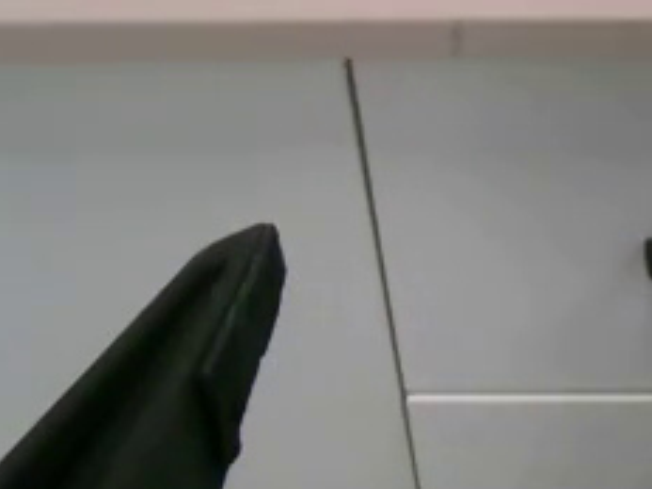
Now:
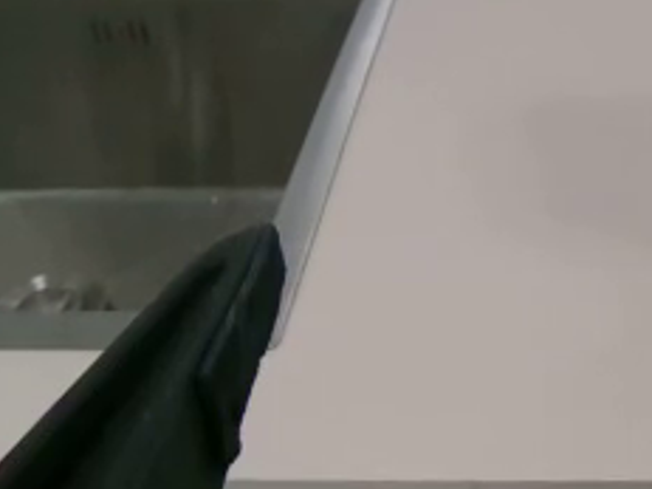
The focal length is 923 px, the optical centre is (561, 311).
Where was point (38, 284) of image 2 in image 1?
hidden
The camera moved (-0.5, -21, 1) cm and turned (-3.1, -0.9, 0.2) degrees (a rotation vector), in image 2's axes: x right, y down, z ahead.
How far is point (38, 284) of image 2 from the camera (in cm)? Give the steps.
Same point in image 1: hidden, so can't triangulate
Estimated depth ~ 65.0 cm
